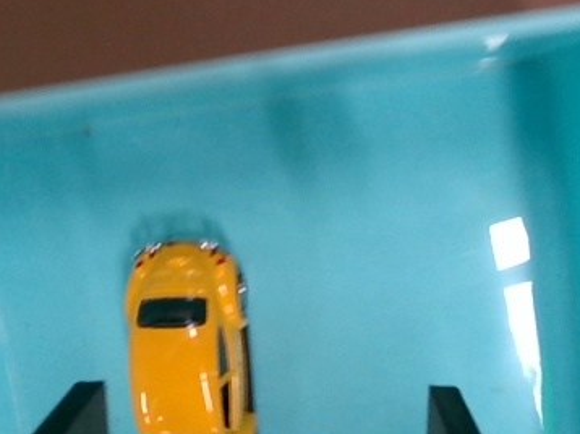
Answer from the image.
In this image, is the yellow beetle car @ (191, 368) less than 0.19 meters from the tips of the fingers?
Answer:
Yes
